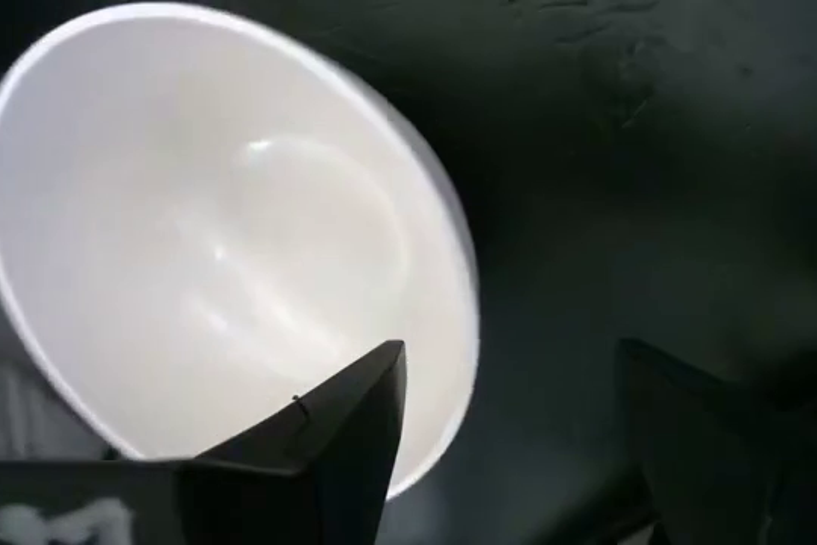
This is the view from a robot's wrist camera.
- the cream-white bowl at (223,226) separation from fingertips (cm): 13.9
